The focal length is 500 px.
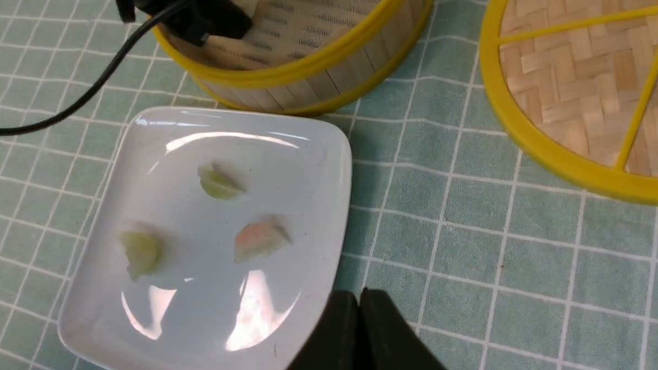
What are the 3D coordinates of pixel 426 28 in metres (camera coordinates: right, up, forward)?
(0.086, 0.137, 0.440)

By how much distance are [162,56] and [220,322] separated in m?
0.29

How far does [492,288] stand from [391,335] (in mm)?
285

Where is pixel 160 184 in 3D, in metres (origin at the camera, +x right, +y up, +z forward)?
(-0.156, 0.000, 0.468)

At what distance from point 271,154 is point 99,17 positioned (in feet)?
0.97

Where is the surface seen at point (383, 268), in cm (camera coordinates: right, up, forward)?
(4.2, -6.4, 37.8)

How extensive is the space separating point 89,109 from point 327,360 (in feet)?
1.73

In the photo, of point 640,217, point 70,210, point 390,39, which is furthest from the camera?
point 70,210

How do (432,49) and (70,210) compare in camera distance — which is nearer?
(432,49)

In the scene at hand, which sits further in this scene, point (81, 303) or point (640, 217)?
point (81, 303)

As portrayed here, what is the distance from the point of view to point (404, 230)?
382 mm

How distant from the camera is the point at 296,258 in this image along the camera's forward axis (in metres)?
0.40

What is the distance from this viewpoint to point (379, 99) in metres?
0.43

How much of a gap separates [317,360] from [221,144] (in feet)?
1.29

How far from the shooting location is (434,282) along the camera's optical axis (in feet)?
1.20

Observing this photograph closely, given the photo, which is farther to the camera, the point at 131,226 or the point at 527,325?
the point at 131,226

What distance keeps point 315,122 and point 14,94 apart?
38.6cm

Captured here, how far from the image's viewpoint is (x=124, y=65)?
540mm

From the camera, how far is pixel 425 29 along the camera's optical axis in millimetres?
439

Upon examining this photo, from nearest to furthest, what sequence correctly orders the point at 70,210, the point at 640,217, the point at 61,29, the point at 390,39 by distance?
the point at 640,217, the point at 390,39, the point at 70,210, the point at 61,29

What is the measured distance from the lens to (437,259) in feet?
1.22

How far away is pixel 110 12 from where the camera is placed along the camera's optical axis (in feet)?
1.88

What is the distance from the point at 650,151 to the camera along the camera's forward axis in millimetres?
328
